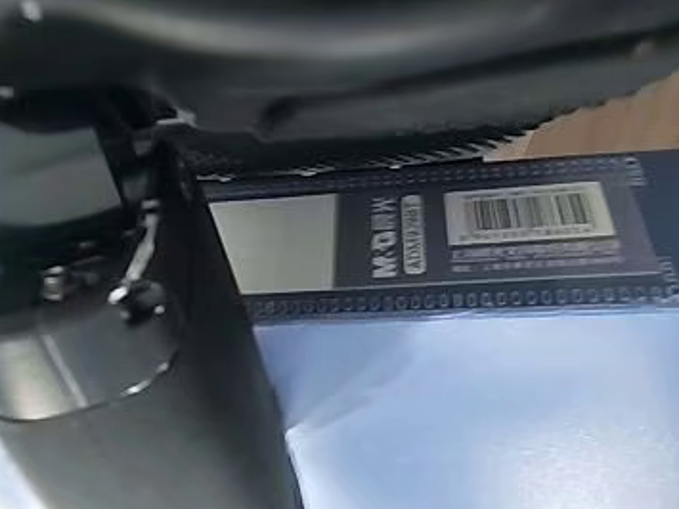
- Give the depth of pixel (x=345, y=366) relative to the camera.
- 10.9 cm
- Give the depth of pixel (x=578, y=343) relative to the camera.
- 10.8 cm
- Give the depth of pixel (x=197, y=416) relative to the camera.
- 6.5 cm
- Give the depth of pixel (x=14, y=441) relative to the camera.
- 6.0 cm
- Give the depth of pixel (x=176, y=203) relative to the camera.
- 6.4 cm
